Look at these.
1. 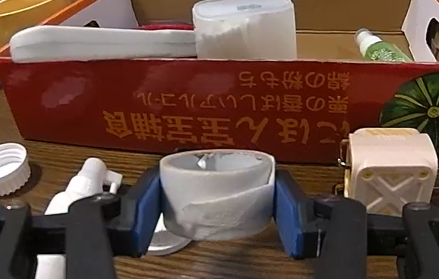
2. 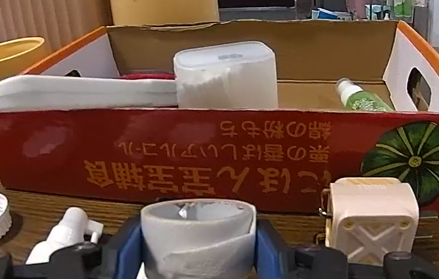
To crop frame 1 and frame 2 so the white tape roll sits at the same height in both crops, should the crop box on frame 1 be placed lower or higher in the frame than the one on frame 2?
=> higher
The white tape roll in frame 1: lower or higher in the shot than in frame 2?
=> higher
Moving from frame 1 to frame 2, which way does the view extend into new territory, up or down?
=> up
